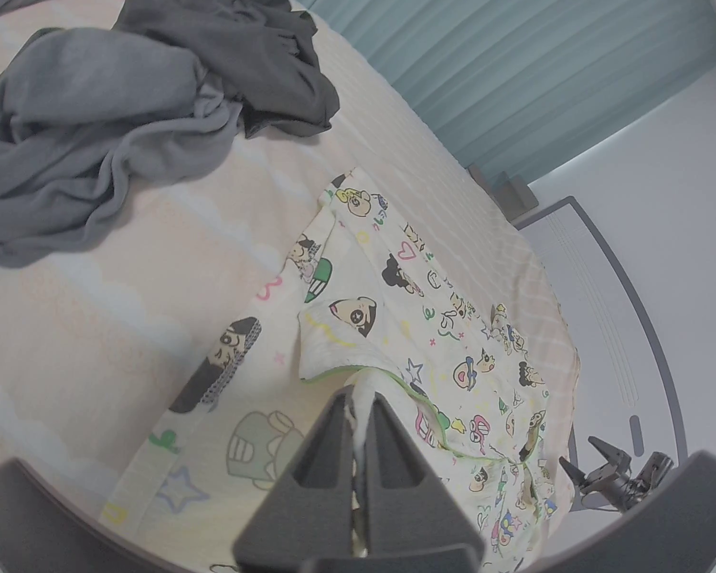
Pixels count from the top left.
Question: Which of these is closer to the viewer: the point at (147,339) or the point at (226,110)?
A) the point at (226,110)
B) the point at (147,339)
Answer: B)

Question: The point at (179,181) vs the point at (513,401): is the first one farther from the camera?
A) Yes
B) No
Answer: B)

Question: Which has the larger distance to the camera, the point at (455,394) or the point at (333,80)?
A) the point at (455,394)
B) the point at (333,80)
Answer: B)

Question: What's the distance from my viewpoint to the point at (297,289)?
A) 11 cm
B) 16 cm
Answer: B)

